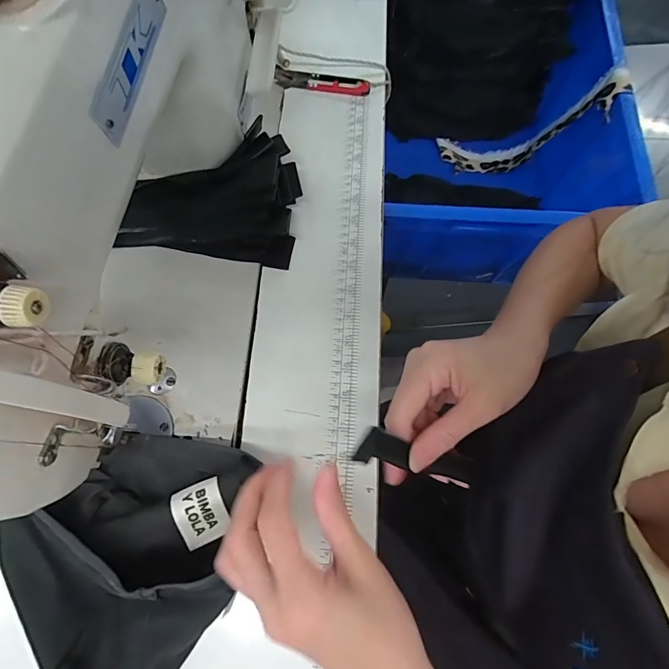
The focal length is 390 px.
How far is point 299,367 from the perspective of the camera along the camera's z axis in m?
0.34

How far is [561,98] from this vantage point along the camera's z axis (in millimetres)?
690

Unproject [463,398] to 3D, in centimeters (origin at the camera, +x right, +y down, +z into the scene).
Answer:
(7.9, 4.0, 24.3)

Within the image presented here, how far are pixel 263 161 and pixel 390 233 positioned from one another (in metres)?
0.19

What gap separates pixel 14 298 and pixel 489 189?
0.66 meters

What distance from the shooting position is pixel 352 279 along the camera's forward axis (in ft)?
1.21

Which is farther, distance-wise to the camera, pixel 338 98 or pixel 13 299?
pixel 338 98

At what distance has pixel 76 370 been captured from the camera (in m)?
0.19

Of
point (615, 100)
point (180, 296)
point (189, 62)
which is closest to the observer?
point (189, 62)

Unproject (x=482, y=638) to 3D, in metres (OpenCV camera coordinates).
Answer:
(0.134, 0.276, 0.358)

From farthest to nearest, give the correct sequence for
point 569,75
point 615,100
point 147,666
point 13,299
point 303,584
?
point 569,75
point 615,100
point 147,666
point 303,584
point 13,299

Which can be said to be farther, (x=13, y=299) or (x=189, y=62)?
(x=189, y=62)

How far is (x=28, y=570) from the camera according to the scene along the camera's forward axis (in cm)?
27.1

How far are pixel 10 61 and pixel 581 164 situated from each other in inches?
25.58

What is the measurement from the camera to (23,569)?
271mm

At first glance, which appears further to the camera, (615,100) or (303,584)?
(615,100)

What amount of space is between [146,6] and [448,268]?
0.47 metres

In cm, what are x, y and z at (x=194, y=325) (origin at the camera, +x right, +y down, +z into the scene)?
(-12.7, -0.8, 35.6)

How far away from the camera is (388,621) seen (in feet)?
0.66

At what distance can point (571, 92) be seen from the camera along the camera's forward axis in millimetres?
680

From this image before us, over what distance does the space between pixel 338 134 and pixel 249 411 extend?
0.31 m

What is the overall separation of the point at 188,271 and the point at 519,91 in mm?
650

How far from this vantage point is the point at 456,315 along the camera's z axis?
1018 mm
